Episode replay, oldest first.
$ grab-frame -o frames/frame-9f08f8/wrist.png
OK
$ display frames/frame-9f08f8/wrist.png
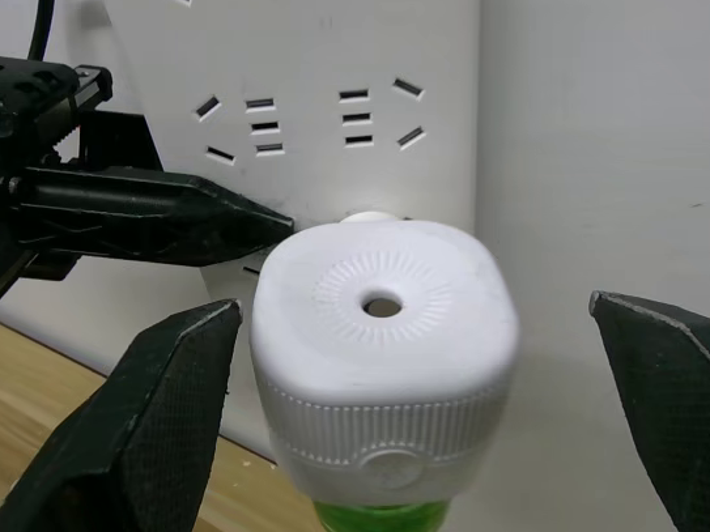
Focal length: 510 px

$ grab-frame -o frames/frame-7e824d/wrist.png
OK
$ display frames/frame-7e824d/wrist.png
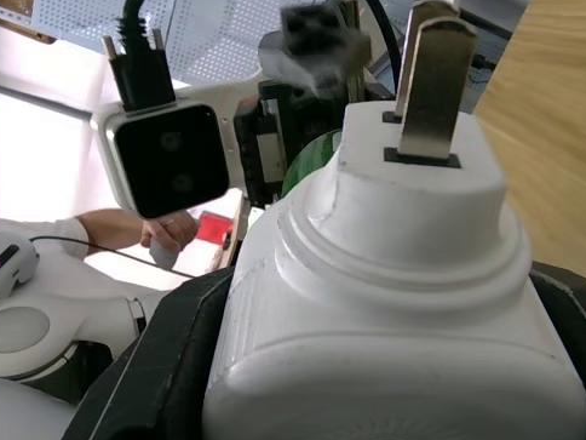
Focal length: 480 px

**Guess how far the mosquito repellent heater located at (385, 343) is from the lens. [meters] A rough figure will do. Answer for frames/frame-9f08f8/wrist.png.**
0.09 meters

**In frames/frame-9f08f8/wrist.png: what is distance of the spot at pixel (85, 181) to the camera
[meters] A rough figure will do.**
0.14 meters

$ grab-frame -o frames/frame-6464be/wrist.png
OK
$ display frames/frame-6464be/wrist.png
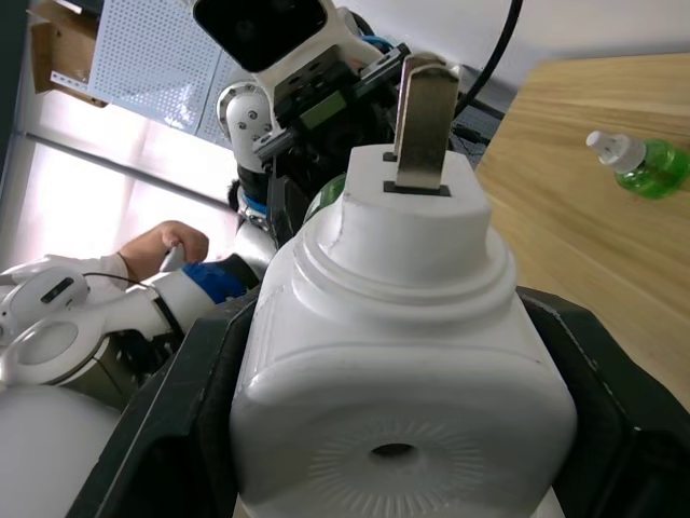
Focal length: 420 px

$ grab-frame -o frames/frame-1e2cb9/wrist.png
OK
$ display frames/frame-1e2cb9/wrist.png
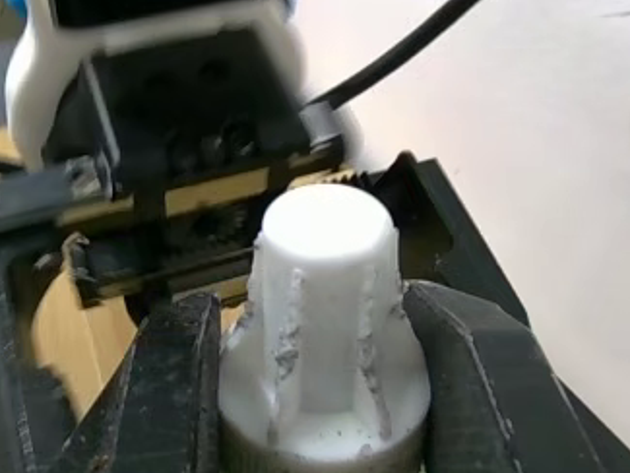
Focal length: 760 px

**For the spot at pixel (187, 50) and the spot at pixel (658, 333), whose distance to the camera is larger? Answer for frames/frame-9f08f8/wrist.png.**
The spot at pixel (187, 50)

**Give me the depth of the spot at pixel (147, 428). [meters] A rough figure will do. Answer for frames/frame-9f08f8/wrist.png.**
0.07 meters

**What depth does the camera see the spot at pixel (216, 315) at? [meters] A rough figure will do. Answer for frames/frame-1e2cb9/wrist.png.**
0.09 meters

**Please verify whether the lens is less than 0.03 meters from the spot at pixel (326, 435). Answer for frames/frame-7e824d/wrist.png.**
No

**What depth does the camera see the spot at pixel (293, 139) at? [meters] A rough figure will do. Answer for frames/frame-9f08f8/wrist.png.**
0.14 meters

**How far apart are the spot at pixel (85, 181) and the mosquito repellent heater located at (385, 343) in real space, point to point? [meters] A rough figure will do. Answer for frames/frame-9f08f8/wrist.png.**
0.10 meters

